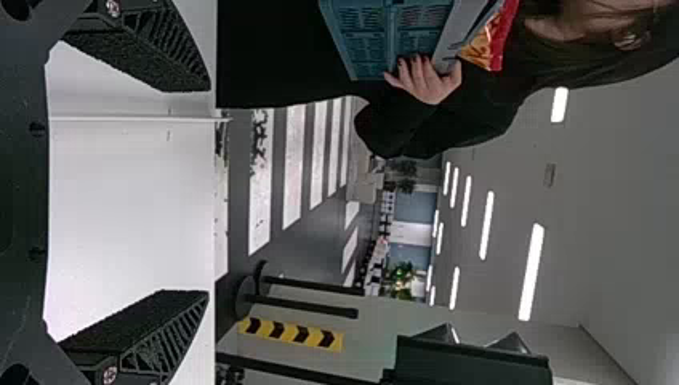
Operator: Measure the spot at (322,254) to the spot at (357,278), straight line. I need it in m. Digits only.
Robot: 4.86
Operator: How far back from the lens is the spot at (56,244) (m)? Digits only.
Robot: 0.40
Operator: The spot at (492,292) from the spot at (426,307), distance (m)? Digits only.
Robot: 3.09
